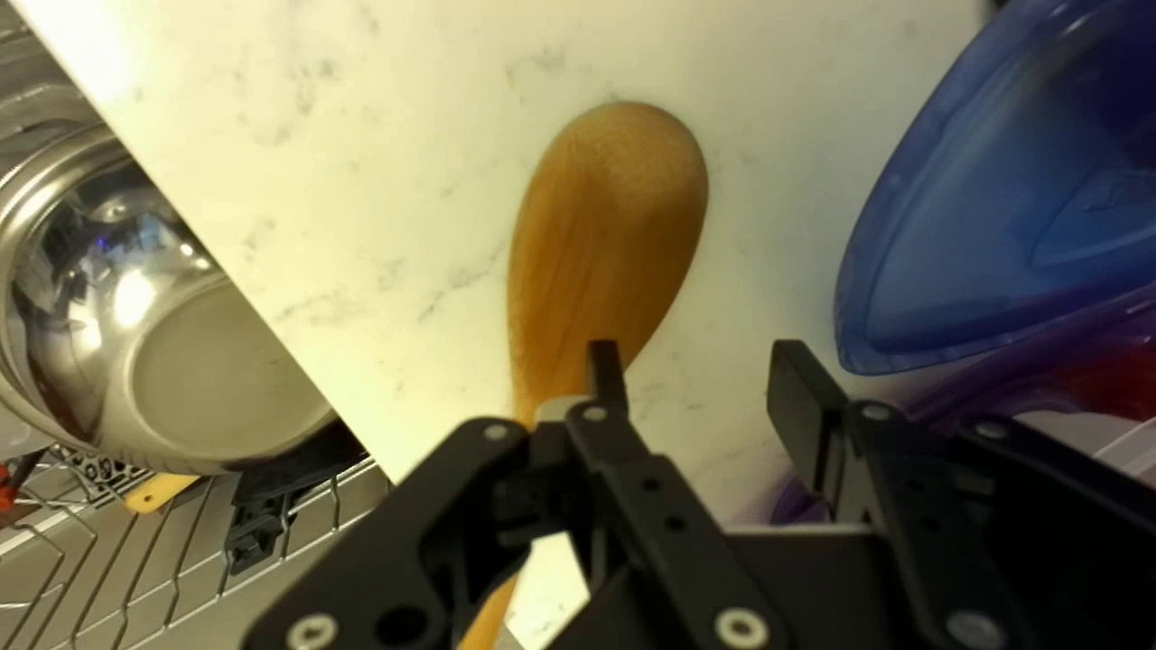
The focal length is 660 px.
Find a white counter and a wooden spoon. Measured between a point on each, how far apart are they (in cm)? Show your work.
White counter: pixel (360, 181), depth ≈ 18.5 cm
Wooden spoon: pixel (613, 208), depth ≈ 20.0 cm
Offset across the image ≈ 7.1 cm
Depth offset = 20.0 − 18.5 = 1.5 cm
Distance = √(offset across the image² + depth offset²) = √(7.1² + 1.5²) = 7.3 cm
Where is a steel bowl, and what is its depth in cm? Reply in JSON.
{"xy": [172, 333], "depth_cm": 39.2}
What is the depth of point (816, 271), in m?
0.240
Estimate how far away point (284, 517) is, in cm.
48.9
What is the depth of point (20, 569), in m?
0.591
